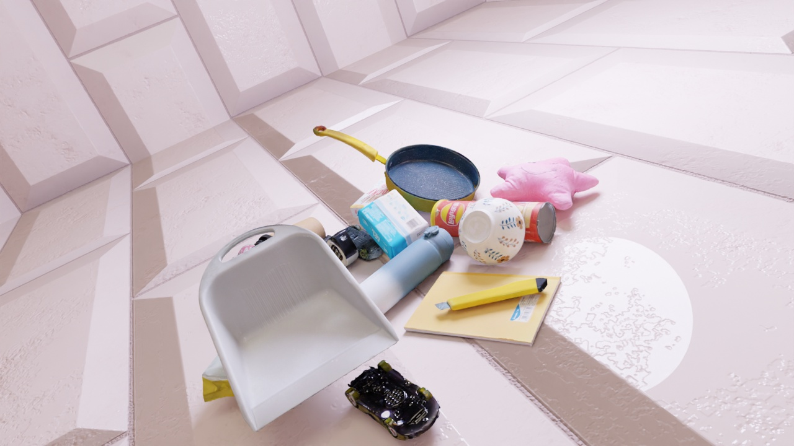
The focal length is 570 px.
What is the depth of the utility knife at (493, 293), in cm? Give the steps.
Edges: (436, 306), (547, 283)
Actual size across the view ≈ 16.9 cm
Size in the image = √((547 - 436)² + (306 - 283)²) = 113 px
Distance = focal length · actual size / size in the image = 570 · 16.9 / 113 = 85.2 cm
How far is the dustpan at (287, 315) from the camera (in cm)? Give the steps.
Edges: (234, 238), (327, 385)
Actual size across the view ≈ 24.7 cm
Size in the image = √((327 - 234)² + (385 - 238)²) = 174 px
Distance = focal length · actual size / size in the image = 570 · 24.7 / 174 = 80.9 cm
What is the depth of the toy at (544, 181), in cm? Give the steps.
Edges: (498, 169), (593, 187)
Actual size across the view ≈ 17.9 cm
Size in the image = √((593 - 498)² + (187 - 169)²) = 97 px
Distance = focal length · actual size / size in the image = 570 · 17.9 / 97 = 105.2 cm
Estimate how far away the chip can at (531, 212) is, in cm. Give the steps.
Edges: (430, 217), (556, 223)
Actual size across the view ≈ 22.2 cm
Size in the image = √((556 - 430)² + (223 - 217)²) = 126 px
Distance = focal length · actual size / size in the image = 570 · 22.2 / 126 = 100.4 cm
